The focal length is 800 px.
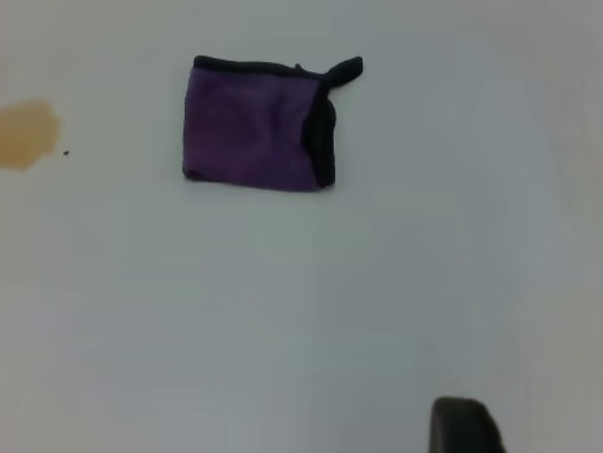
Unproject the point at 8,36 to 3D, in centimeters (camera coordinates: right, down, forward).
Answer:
(-23.7, -15.4, 65.0)

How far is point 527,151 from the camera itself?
61.1 cm

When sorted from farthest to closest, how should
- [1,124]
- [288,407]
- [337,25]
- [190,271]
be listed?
[337,25]
[1,124]
[190,271]
[288,407]

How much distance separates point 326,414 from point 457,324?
0.108m

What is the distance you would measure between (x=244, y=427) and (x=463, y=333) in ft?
0.512

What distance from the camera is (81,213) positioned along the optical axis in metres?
0.567

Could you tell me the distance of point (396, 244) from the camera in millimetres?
564

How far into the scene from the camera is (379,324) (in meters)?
0.532

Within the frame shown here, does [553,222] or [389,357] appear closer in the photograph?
[389,357]

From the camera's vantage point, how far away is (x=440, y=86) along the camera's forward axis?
0.642 m

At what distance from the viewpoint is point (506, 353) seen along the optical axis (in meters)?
0.525

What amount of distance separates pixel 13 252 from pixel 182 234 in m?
0.115

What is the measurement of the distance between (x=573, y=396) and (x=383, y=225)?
16.7cm

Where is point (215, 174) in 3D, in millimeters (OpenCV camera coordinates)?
(-62, -37, 580)

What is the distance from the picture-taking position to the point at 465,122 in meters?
0.624

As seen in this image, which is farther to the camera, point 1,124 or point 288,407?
point 1,124

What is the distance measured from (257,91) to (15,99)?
0.614 feet

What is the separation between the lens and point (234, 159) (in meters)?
0.586

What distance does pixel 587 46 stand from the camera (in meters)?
0.669

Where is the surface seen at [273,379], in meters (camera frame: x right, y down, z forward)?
(-0.018, 0.097, 0.509)

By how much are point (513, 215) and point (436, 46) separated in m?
0.168

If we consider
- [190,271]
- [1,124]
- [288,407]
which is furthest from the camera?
[1,124]

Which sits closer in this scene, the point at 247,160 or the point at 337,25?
the point at 247,160
